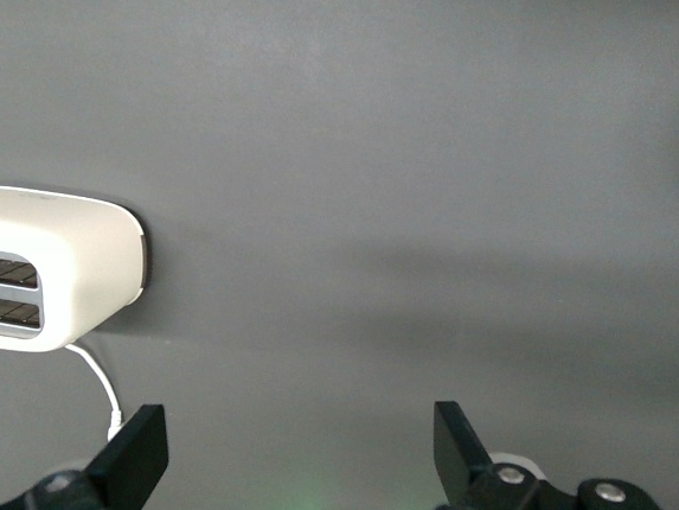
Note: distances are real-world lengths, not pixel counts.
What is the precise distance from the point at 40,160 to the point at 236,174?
0.25 meters

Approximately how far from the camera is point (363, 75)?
502 mm

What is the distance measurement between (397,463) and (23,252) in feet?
1.71

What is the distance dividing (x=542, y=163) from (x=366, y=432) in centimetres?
40.7

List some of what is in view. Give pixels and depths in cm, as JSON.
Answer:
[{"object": "toaster", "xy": [31, 280], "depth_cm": 44.0}]

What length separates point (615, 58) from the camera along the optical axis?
18.89 inches

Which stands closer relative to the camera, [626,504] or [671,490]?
[626,504]

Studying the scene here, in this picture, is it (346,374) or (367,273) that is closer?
(367,273)

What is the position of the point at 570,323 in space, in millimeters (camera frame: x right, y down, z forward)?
(281, 83, 560)

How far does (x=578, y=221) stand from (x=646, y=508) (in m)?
0.49

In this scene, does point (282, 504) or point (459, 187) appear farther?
point (282, 504)

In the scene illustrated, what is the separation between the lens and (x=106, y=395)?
63.8 centimetres

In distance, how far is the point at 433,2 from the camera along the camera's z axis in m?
0.48

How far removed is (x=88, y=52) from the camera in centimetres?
51.5

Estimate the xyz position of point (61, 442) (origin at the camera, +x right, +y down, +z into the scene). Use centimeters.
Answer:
(-41.5, 28.0, 66.7)

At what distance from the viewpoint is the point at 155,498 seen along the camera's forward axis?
0.68m

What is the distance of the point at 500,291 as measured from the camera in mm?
556

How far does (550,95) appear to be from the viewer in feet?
1.62
